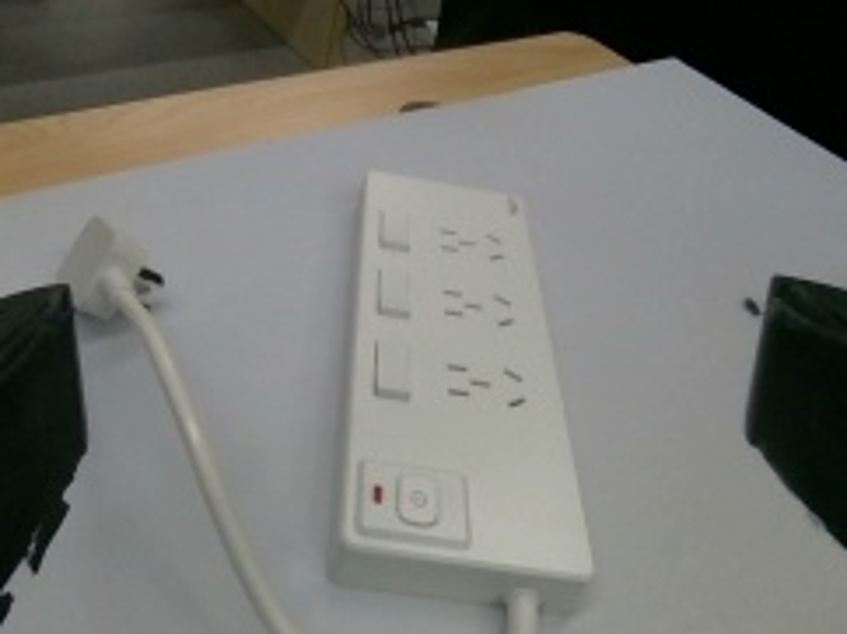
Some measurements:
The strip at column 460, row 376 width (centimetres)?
approximately 8.5 cm
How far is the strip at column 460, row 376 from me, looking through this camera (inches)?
approximately 12.0 in
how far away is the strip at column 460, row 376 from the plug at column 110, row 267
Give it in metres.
approximately 0.146 m
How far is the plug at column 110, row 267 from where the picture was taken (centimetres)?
approximately 30.4 cm
